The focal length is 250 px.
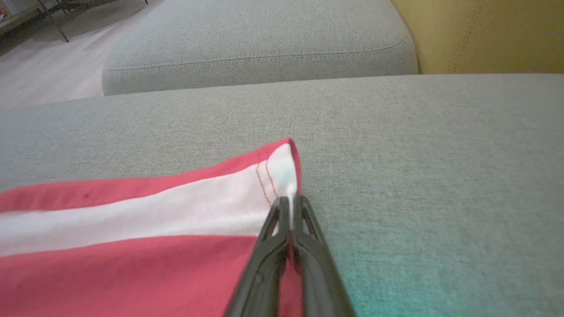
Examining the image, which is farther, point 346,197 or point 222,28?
point 222,28

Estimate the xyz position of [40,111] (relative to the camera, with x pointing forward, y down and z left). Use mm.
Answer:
(262, -50, 256)

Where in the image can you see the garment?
[117, 261]

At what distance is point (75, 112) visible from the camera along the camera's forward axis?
0.808ft

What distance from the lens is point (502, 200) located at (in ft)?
0.396

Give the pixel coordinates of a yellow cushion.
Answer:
[506,22]

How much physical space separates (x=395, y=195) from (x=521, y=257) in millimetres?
59

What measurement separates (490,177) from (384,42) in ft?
1.008

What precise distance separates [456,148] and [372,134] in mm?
51

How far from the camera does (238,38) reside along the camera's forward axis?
1.311ft

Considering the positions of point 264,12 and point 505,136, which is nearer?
point 505,136

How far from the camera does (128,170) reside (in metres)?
0.166

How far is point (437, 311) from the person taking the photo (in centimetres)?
8.8

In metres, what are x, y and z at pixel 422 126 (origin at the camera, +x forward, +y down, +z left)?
(0.169, -0.022, -0.096)

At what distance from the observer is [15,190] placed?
0.153 metres

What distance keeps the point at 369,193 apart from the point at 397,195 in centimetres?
1.4

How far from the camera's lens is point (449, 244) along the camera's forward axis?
4.21 inches

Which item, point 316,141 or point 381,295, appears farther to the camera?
point 316,141

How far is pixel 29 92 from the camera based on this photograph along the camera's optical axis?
1.224 metres
